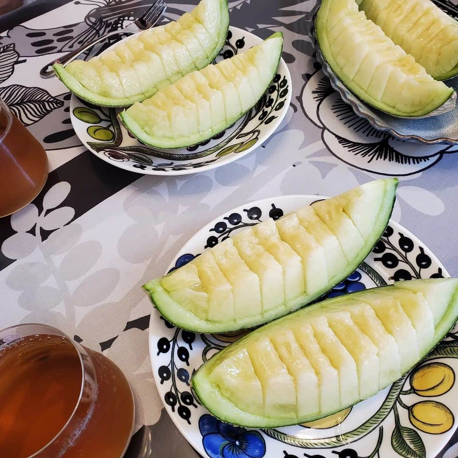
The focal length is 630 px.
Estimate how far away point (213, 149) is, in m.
0.571
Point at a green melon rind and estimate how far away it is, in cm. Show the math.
Location: (275, 314)
Opposite edges: (177, 325), (392, 211)
Apparent span = √((392 - 177)² + (325 - 211)²) = 243 px
Real span ≈ 16.9 cm
Distance from the camera = focal length × real span / apparent span = 630 × 16.9 / 243 = 43.8 cm
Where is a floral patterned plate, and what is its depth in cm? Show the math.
Location: (194, 156)
Opposite edges: (90, 149), (288, 103)
Apparent span = √((288 - 90)² + (149 - 103)²) = 203 px
Real span ≈ 18.5 cm
Distance from the camera = focal length × real span / apparent span = 630 × 18.5 / 203 = 57.4 cm
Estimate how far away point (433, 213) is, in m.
0.524
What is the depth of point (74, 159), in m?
0.582
